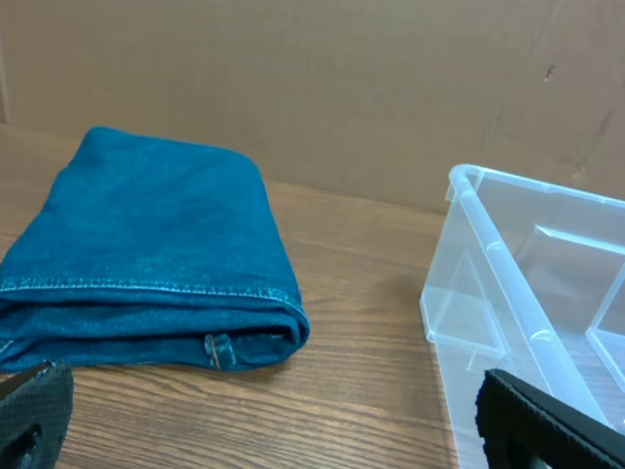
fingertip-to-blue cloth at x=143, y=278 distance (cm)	20
